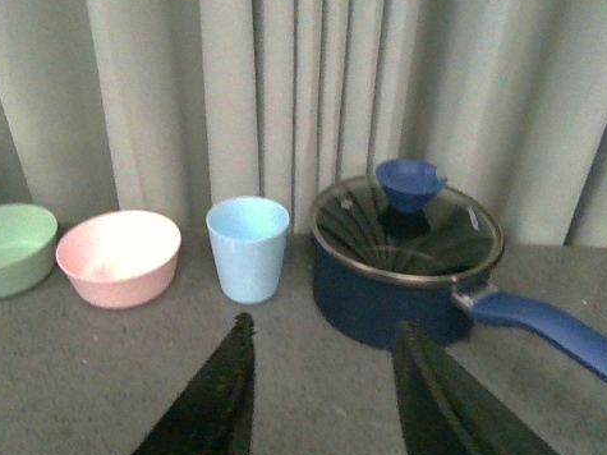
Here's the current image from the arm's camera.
**Question:** Does the pink plate fit in 9 centimeters of space side to side? Return a boolean.
**Answer:** false

